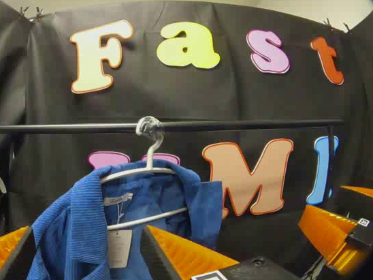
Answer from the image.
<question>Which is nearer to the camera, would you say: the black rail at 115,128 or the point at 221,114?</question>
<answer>black rail at 115,128</answer>
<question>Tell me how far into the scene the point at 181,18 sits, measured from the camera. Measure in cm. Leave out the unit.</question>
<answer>77.0</answer>
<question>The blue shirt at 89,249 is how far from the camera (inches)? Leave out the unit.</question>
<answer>8.3</answer>
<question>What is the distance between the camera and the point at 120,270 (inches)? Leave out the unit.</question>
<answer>12.1</answer>
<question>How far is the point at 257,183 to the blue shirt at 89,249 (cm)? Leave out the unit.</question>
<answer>60.6</answer>
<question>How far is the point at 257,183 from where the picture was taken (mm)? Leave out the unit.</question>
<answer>705</answer>
